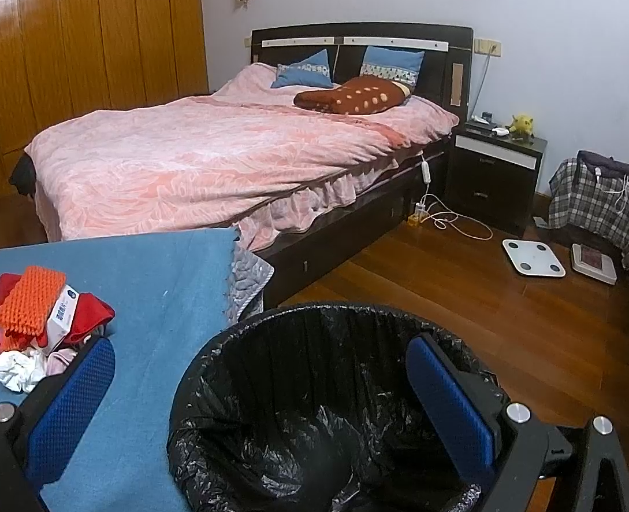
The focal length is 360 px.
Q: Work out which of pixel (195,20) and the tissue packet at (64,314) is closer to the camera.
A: the tissue packet at (64,314)
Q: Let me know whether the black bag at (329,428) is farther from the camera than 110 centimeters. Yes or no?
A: no
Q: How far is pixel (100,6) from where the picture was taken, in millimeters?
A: 2160 millimeters
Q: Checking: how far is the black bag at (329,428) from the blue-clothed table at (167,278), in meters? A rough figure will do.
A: 0.34 meters
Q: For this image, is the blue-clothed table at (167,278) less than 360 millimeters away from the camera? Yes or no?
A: no
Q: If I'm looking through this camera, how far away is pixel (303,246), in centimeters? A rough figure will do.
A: 118 centimeters
